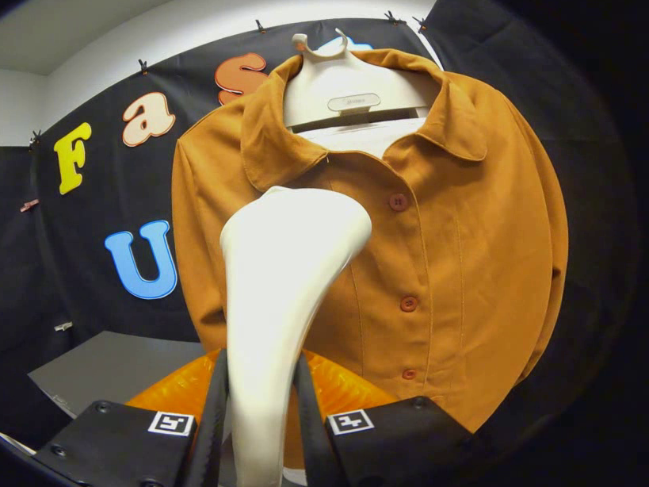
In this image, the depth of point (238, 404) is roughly 10.1 centimetres.
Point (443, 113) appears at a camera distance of 18.6 centimetres.
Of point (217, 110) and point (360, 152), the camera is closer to point (360, 152).
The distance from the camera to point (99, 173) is 68.7 centimetres.
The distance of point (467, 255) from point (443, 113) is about 14.4 centimetres.
